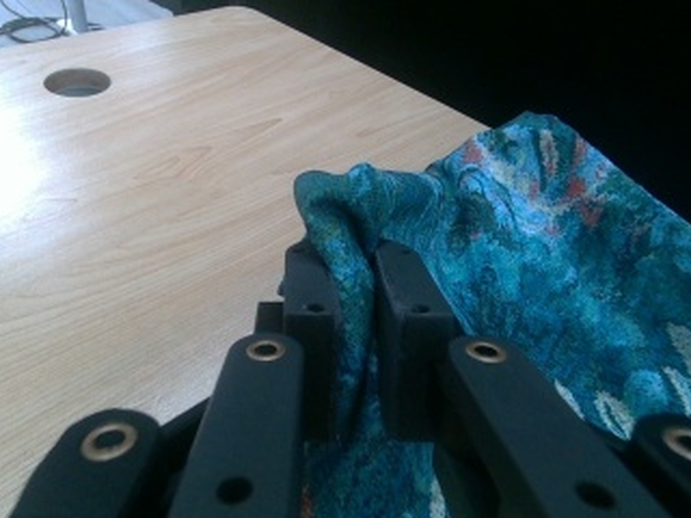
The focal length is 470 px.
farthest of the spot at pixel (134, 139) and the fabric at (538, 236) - The spot at pixel (134, 139).
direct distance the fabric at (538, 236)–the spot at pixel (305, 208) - 9.5 cm.
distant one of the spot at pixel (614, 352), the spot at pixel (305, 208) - The spot at pixel (614, 352).
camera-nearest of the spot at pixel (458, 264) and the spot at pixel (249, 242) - The spot at pixel (458, 264).
